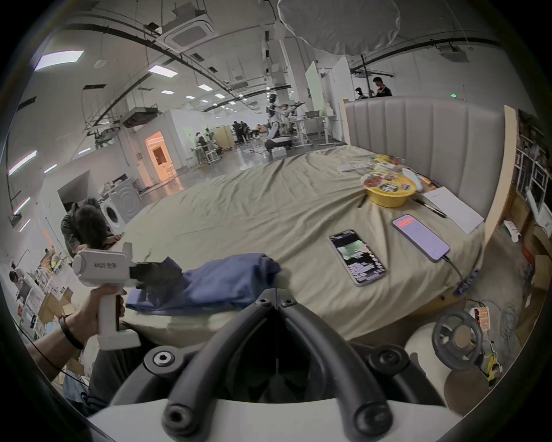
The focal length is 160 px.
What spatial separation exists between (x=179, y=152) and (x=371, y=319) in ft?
25.77

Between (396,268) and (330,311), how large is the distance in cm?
16.4

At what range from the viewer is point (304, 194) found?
607 millimetres

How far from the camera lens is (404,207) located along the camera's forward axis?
400mm

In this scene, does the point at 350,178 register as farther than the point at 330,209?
Yes

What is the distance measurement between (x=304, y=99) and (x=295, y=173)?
5.61 m

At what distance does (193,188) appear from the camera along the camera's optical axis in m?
1.14

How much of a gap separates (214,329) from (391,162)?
80.7 centimetres

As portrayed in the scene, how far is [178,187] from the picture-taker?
410.2 centimetres

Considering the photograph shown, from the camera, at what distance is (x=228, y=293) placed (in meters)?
0.26

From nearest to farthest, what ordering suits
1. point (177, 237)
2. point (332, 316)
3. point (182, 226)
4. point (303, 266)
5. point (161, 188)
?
point (332, 316) < point (303, 266) < point (177, 237) < point (182, 226) < point (161, 188)

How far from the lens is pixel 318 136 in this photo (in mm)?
4337

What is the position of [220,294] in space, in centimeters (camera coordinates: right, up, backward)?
(-10.1, -13.2, -26.6)

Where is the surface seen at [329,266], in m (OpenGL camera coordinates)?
(0.112, -0.094, -0.323)

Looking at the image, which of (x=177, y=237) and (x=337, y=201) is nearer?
(x=337, y=201)

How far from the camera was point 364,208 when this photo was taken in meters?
0.45

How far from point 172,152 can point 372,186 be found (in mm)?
7862

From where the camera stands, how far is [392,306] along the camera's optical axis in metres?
0.23

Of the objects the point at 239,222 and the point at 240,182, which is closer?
the point at 239,222

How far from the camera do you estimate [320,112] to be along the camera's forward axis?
10.419 ft

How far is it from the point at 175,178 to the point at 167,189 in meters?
1.25

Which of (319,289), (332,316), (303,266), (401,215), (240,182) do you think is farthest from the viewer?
(240,182)

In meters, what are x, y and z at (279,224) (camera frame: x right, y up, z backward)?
(0.010, -0.010, -0.490)
